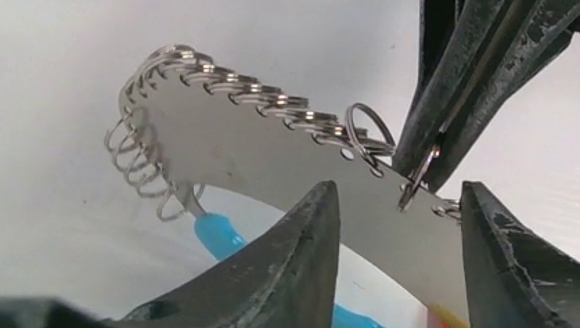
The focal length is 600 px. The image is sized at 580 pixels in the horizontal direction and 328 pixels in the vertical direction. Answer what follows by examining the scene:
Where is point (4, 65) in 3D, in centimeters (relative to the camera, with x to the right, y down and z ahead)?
(-14.5, -5.2, 34.2)

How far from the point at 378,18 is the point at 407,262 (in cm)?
22.2

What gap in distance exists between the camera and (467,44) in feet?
0.425

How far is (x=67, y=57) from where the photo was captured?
34.5 centimetres

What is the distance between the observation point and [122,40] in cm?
35.2

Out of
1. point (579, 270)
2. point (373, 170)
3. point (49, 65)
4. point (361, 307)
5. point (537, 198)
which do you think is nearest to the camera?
point (579, 270)

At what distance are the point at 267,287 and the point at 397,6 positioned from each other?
0.315 meters

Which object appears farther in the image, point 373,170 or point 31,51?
point 31,51

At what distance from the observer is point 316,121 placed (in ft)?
0.546

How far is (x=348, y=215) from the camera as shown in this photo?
176 millimetres

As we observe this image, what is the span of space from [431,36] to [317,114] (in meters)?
0.038

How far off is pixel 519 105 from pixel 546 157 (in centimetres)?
3.7

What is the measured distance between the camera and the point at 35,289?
27.0 centimetres

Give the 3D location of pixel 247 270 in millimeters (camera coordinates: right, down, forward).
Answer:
(-6, 16, 95)

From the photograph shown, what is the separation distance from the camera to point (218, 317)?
74 mm

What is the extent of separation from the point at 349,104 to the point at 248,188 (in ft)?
0.451

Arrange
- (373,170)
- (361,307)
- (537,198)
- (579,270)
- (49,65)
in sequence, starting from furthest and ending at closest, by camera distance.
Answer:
(49,65) → (537,198) → (361,307) → (373,170) → (579,270)

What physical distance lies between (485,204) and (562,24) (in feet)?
0.147

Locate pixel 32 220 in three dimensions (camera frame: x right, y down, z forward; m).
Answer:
(-0.109, 0.024, 0.289)

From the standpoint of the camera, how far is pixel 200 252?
0.277 meters

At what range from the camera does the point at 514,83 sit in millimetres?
129

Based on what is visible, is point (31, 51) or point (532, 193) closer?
point (532, 193)

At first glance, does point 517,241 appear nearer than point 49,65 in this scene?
Yes
